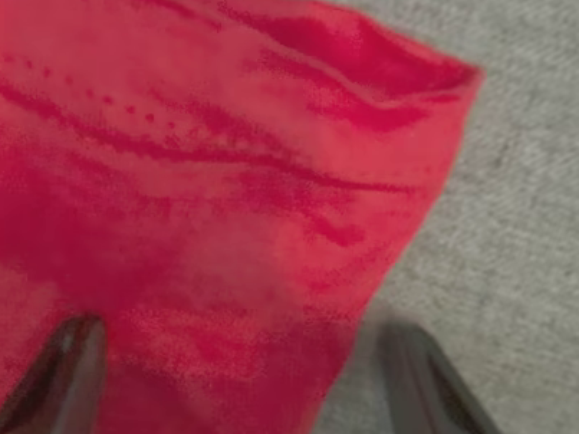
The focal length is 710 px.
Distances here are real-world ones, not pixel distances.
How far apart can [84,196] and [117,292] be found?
0.051 ft

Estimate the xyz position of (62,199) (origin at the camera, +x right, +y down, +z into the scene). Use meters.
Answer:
(-0.034, -0.003, 0.103)

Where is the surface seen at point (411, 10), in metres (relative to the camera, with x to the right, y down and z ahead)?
(0.017, -0.030, 0.109)

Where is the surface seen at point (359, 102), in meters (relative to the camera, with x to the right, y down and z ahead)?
(0.010, -0.016, 0.106)

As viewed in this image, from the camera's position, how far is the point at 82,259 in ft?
0.343

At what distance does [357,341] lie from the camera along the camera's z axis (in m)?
0.113

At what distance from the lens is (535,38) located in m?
0.111

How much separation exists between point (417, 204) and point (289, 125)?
23 millimetres

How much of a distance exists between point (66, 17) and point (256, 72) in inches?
1.11

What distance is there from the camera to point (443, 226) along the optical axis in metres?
0.111

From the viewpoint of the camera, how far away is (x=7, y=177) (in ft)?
0.332

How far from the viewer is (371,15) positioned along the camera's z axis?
10.8cm

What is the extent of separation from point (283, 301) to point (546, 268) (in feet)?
0.132

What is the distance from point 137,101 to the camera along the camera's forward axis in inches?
3.99

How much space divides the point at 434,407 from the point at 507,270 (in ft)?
0.107

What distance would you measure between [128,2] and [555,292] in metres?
0.077

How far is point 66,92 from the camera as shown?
10.0cm

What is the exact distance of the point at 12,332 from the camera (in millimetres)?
104
